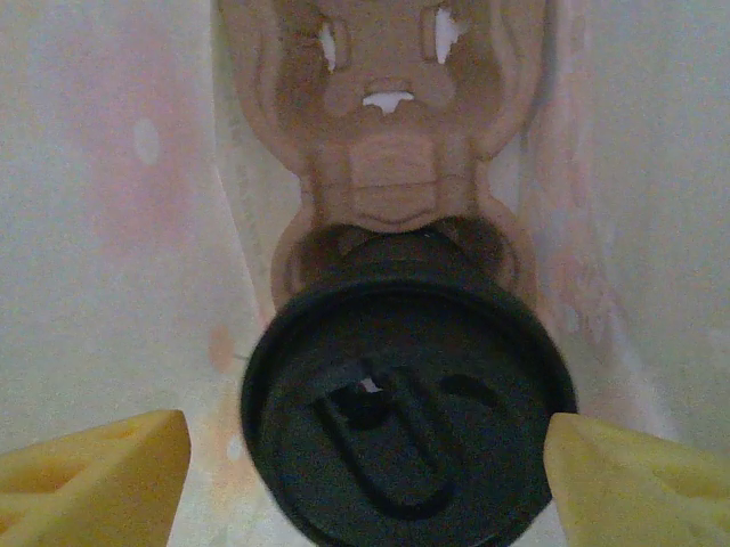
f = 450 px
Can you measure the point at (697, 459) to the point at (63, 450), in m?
Around 0.104 m.
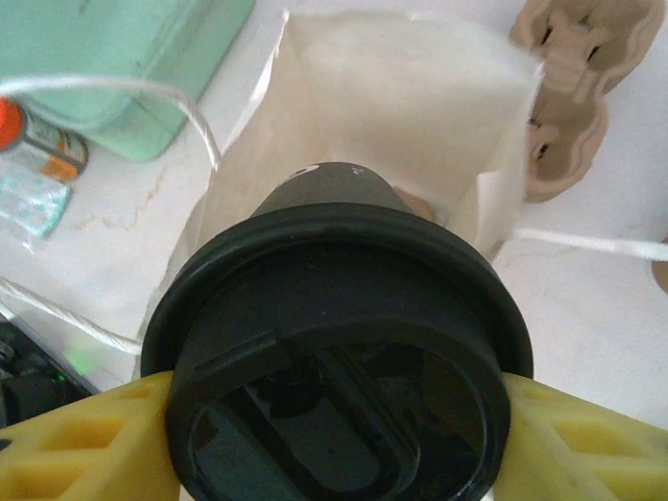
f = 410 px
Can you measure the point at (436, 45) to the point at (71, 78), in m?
Around 0.363 m.
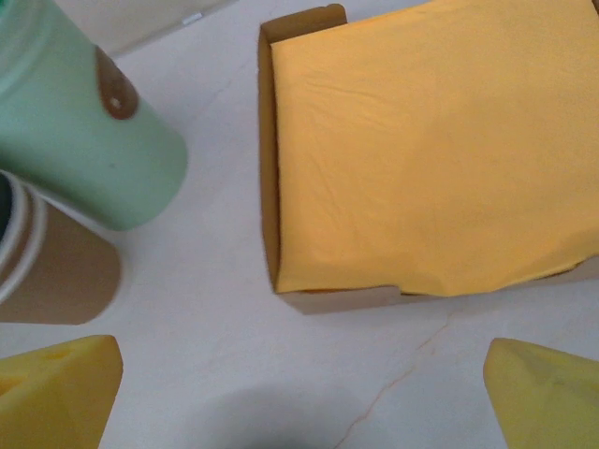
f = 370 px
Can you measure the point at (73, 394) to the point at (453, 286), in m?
Around 0.161 m.
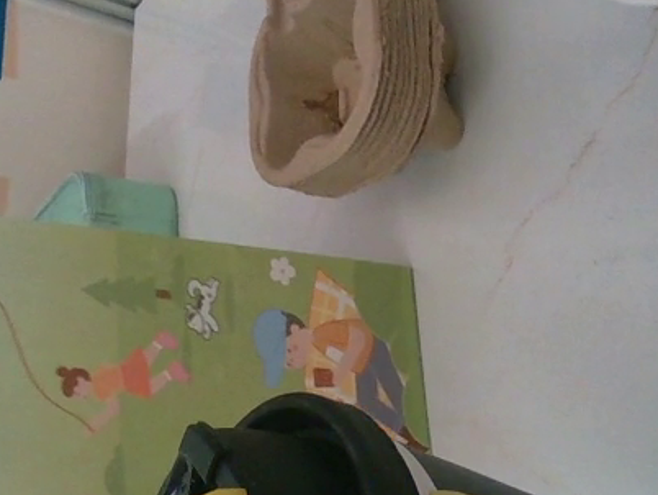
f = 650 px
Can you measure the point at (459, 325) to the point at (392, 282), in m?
Around 0.044 m.
